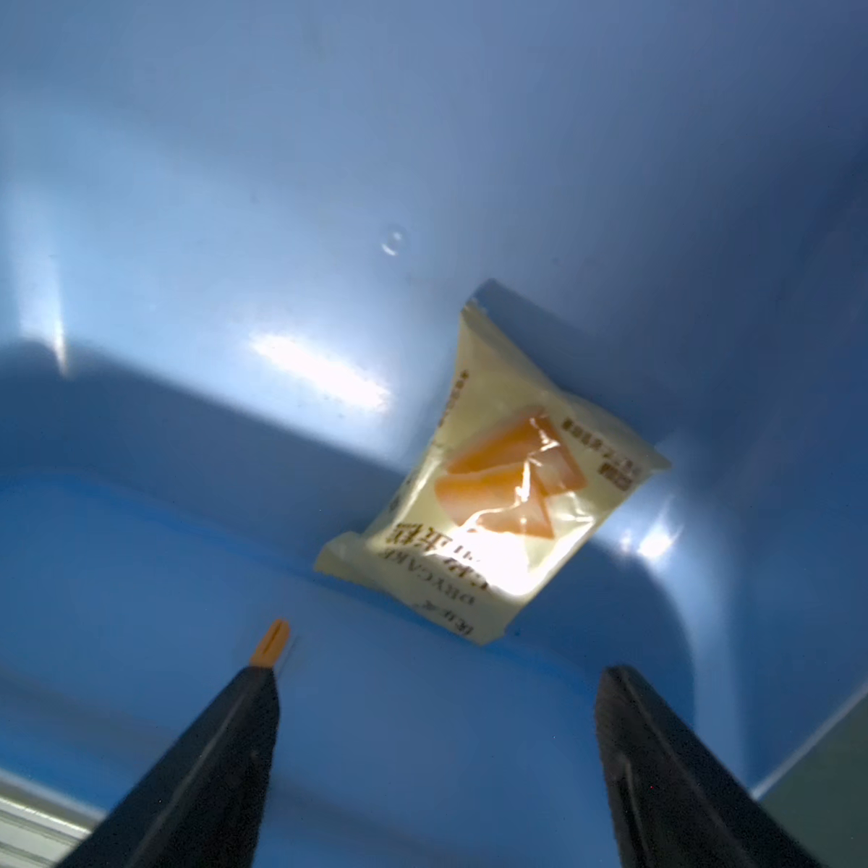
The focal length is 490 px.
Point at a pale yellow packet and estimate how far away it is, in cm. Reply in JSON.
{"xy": [529, 468], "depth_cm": 12.8}
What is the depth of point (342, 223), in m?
0.127
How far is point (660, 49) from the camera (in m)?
0.106
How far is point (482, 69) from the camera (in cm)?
11.1
